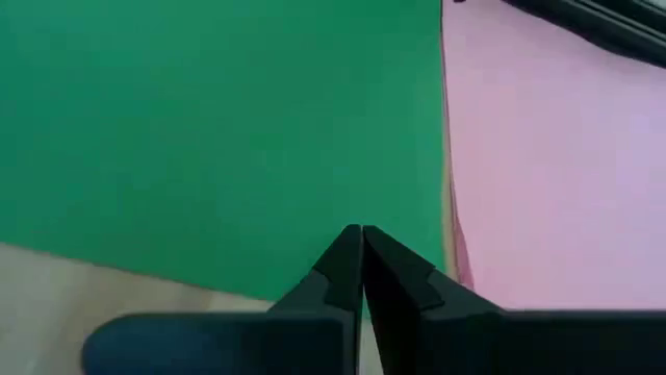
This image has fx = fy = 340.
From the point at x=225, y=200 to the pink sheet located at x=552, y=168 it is 17cm.
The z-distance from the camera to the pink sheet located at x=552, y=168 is 18cm.
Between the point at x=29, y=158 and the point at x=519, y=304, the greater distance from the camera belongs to the point at x=519, y=304.
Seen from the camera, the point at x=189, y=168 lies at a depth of 12cm.
